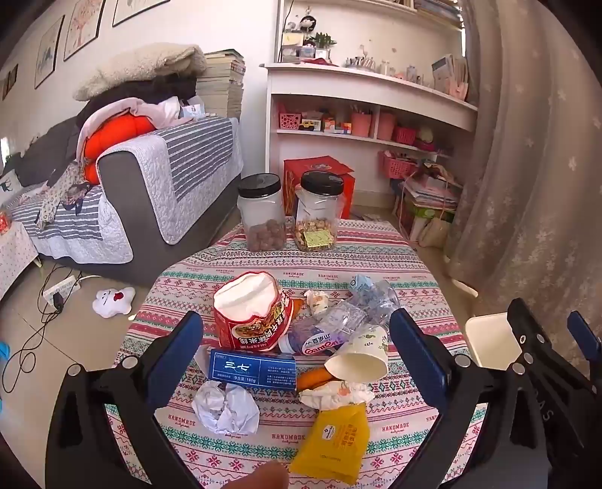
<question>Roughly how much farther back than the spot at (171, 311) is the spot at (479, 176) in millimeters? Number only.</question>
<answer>315</answer>
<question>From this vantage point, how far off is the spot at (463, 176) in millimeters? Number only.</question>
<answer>906</answer>
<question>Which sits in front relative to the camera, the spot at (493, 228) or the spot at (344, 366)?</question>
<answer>spot at (344, 366)</answer>
